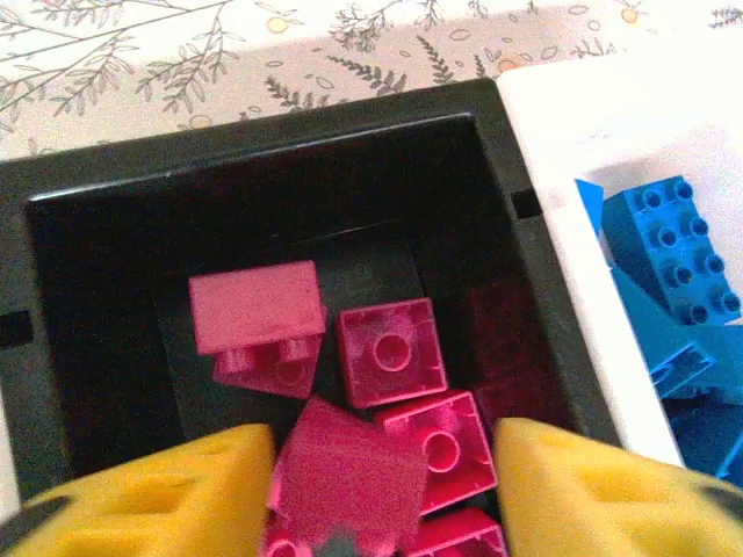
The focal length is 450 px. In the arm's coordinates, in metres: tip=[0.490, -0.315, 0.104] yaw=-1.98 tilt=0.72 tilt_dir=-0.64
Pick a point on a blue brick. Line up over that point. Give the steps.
Blue brick: at (656, 231)
Going straight down, the gripper lands at: (358, 430)
Gap right in the picture ~ 0.122 m
Gap up in the picture ~ 0.071 m
Picture right, in the arm's axes = (cos(yaw), sin(yaw)) = (cos(-1.98), sin(-1.98)) = (-0.398, -0.917)
Picture up, in the arm's axes = (-sin(yaw), cos(yaw)) = (0.917, -0.398)
Move = gap right * picture right + gap up * picture up = 0.122 * (-0.398, -0.917) + 0.071 * (0.917, -0.398) = (0.017, -0.140) m
New position = tip + move = (0.490, -0.315) + (0.017, -0.140) = (0.507, -0.455) m
Distance to move = sqrt(0.017**2 + (-0.140)**2) = 0.141 m
Lined up before moving (within 0.02 m)? 0.141 >= 0.02, so no
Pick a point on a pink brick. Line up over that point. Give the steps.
Pink brick: at (390, 351)
Going straight down, the gripper lands at: (358, 430)
Gap right in the picture ~ 0.013 m
Gap up in the picture ~ 0.024 m
Picture right, in the arm's axes = (cos(yaw), sin(yaw)) = (cos(-1.98), sin(-1.98)) = (-0.398, -0.917)
Picture up, in the arm's axes = (-sin(yaw), cos(yaw)) = (0.917, -0.398)
Move = gap right * picture right + gap up * picture up = 0.013 * (-0.398, -0.917) + 0.024 * (0.917, -0.398) = (0.017, -0.021) m
New position = tip + move = (0.490, -0.315) + (0.017, -0.021) = (0.507, -0.336) m
Distance to move = sqrt(0.017**2 + (-0.021)**2) = 0.027 m
Lined up before moving (within 0.02 m)? 0.027 >= 0.02, so no
